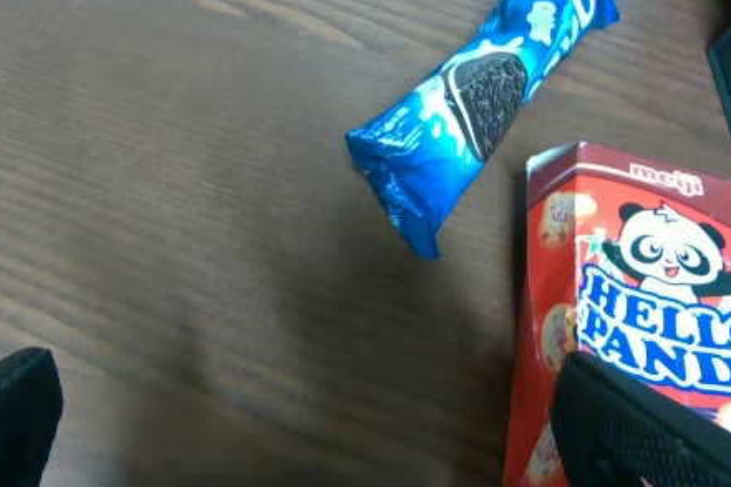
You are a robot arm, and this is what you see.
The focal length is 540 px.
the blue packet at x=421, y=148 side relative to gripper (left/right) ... right
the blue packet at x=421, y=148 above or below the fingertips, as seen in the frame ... above
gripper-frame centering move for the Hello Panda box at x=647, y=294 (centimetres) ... right: 10.2 / down: 2.5
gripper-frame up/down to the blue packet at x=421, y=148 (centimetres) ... up: 0.4
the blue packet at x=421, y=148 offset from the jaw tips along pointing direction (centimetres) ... 10.1
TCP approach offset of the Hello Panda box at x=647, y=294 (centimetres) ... 5.7
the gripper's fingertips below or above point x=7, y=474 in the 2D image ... above
